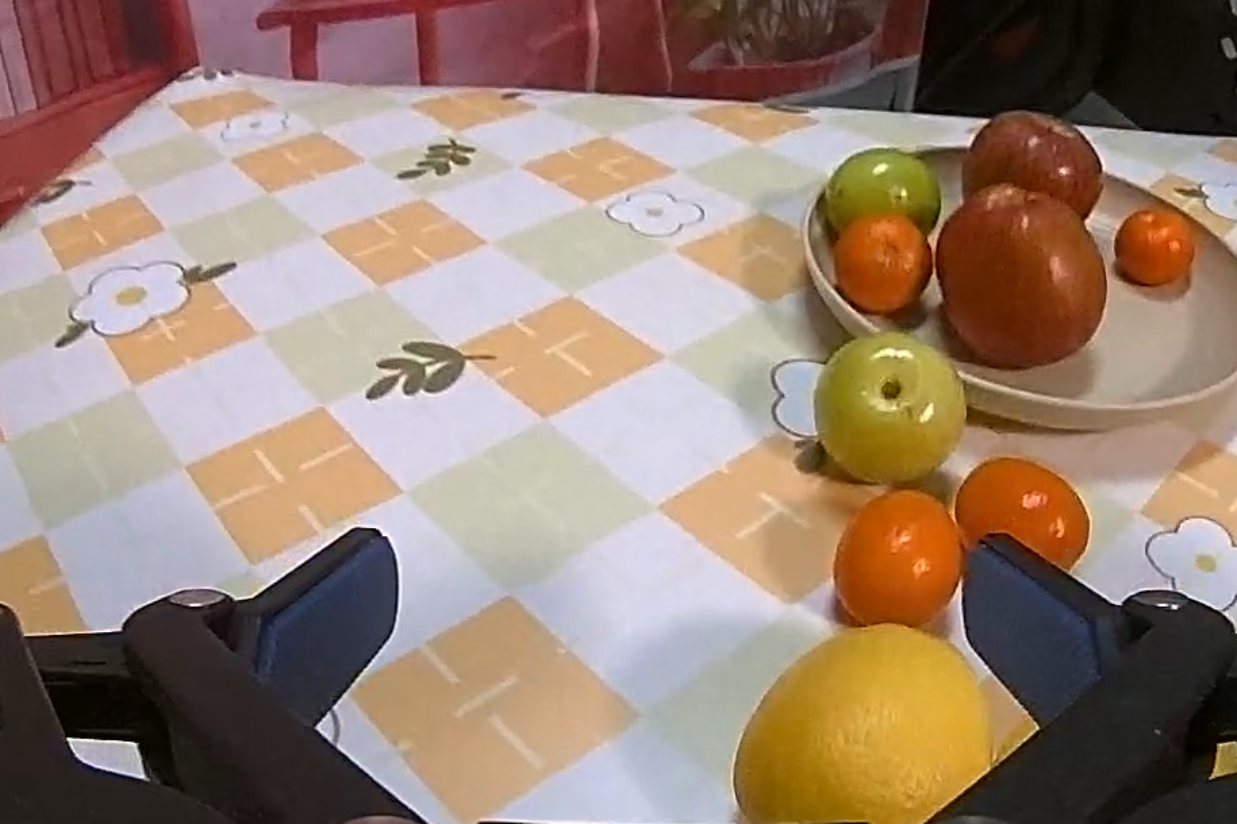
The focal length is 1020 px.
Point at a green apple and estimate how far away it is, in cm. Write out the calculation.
Location: (887, 396)
Edge pixels: (817, 421), (962, 397)
Size in the image = √((962 - 817)² + (421 - 397)²) = 147 px
True size ≈ 4.5 cm
Depth = focal length · true size / size in the image = 1020 · 4.5 / 147 = 31.2 cm
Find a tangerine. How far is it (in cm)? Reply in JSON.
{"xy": [895, 566], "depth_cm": 25.5}
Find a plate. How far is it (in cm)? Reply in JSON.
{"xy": [1172, 347], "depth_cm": 37.6}
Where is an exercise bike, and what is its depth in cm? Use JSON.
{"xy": [1037, 18], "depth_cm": 137.3}
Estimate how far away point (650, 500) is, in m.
0.311
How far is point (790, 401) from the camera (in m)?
0.352
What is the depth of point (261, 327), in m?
0.375
